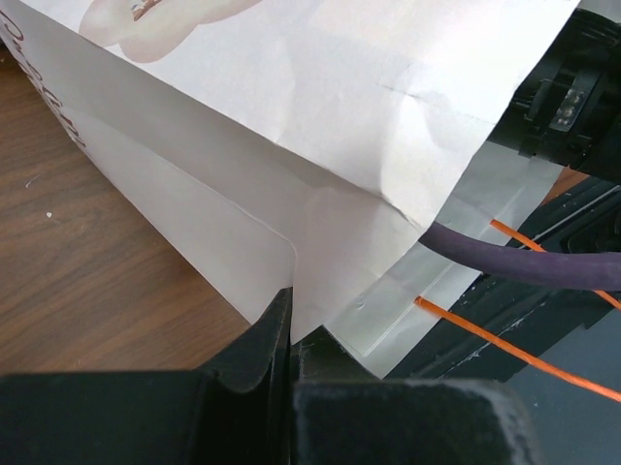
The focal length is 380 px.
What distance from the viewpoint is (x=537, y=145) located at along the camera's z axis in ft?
0.536

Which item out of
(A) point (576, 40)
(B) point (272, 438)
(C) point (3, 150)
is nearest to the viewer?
(B) point (272, 438)

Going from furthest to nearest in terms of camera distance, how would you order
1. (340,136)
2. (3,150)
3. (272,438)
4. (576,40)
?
1. (3,150)
2. (576,40)
3. (340,136)
4. (272,438)

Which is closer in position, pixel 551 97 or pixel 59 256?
pixel 551 97

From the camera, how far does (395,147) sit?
7.6 centimetres

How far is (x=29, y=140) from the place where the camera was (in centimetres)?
28.1

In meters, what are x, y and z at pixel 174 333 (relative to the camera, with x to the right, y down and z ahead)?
(-0.118, 0.081, 0.310)

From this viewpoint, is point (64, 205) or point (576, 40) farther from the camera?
point (64, 205)

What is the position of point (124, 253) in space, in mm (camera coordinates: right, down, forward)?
(-153, 14, 300)

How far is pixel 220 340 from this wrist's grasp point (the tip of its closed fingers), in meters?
0.200

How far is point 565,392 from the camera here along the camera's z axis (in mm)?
438

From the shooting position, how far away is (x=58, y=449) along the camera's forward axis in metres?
0.029

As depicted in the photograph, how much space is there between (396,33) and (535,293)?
438 mm

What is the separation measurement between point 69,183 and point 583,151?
0.330 m

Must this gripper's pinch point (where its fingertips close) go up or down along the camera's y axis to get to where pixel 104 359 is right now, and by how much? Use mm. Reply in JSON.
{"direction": "down", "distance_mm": 73}

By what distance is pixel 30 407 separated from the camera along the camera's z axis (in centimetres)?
3.1

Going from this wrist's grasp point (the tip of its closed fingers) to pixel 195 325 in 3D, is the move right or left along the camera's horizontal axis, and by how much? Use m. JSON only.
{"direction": "left", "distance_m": 0.093}

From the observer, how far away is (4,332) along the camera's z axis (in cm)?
27.4

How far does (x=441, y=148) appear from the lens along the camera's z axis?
7.5 cm

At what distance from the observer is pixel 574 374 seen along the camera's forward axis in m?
0.443

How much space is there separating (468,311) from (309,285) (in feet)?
1.129

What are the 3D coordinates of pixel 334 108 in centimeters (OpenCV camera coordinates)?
(0.4, -2.8, 8.4)

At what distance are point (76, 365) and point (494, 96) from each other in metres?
0.332

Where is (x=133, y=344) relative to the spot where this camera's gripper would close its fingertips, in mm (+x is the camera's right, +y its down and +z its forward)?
(-139, 63, 152)

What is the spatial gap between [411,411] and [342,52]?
0.078 m

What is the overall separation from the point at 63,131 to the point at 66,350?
0.168 metres
